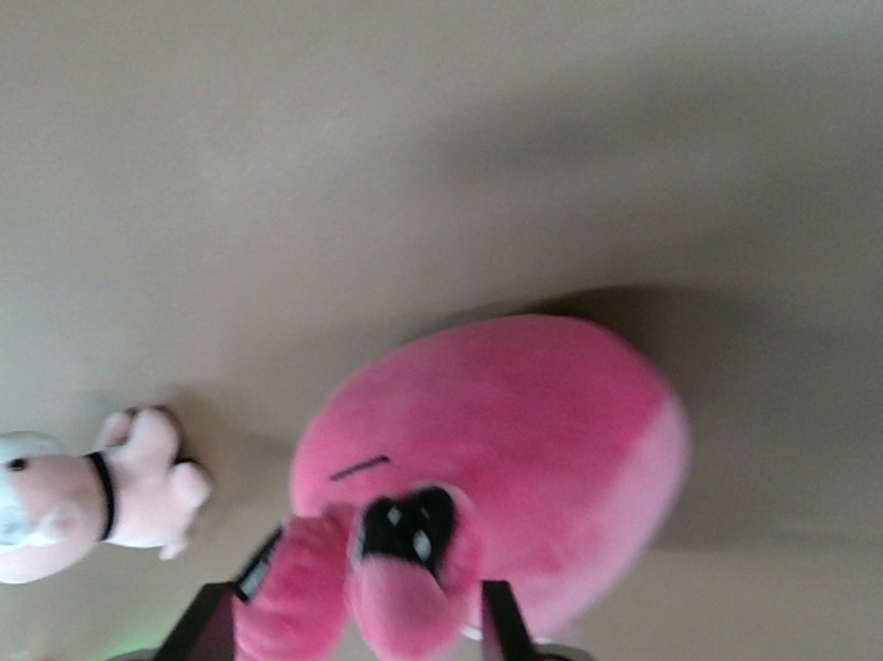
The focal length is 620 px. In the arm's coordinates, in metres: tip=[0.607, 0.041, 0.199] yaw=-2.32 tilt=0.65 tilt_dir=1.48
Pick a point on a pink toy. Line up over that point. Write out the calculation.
Pink toy: pixel (514, 447)
Where the gripper would land: (364, 596)
Offset right in the image ~ 0.016 m
Offset up in the image ~ 0.014 m
Image right, in the arm's axes = (cos(yaw), sin(yaw)) = (cos(-2.32), sin(-2.32)) = (-0.681, -0.732)
Image up, in the arm's axes = (-sin(yaw), cos(yaw)) = (0.732, -0.681)
Move = offset right * image right + offset up * image up = 0.016 * (-0.681, -0.732) + 0.014 * (0.732, -0.681) = (-0.001, -0.021) m
Target = tip + move = (0.607, 0.041) + (-0.001, -0.021) = (0.606, 0.020) m
Length of the move = sqrt((-0.001)**2 + (-0.021)**2) = 0.021 m
Lined up before the move (within 0.02 m)? 0.021 >= 0.02, so no
